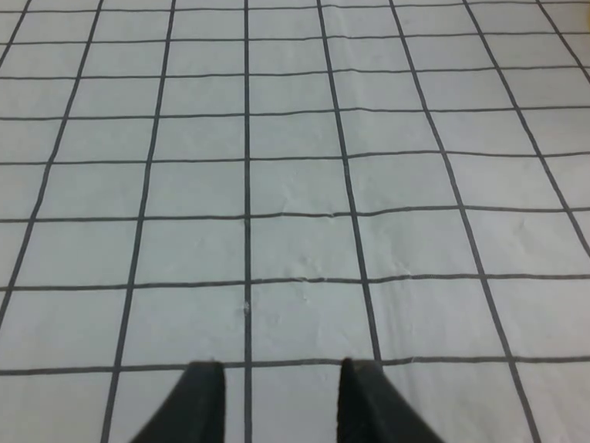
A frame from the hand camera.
Q1. please estimate depth for the surface at (96, 408)
[cm] Just the number.
A1. 23.6

Q2. please estimate depth for the surface at (571, 263)
[cm] Just the number.
A2. 29.6

Q3. please estimate depth for the surface at (580, 63)
[cm] Just the number.
A3. 41.7

